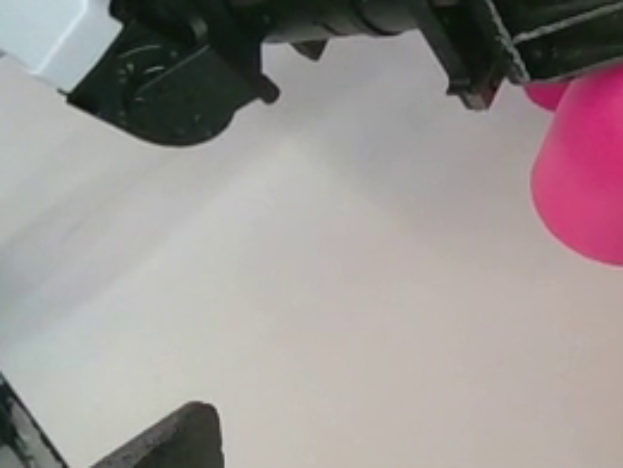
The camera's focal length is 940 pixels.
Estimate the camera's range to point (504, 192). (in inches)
24.1 inches

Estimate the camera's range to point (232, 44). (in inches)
16.2 inches

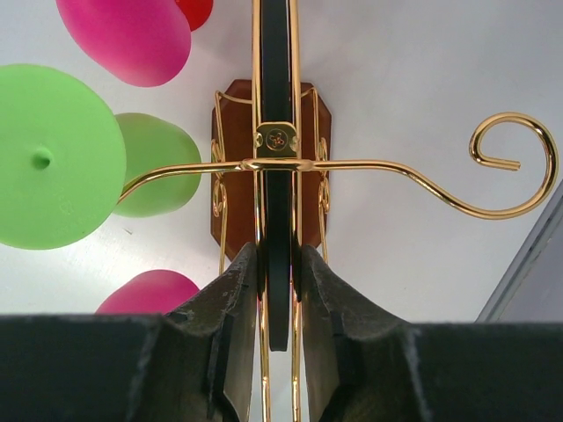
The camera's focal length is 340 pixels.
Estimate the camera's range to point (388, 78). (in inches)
16.2 inches

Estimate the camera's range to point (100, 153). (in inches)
5.7 inches

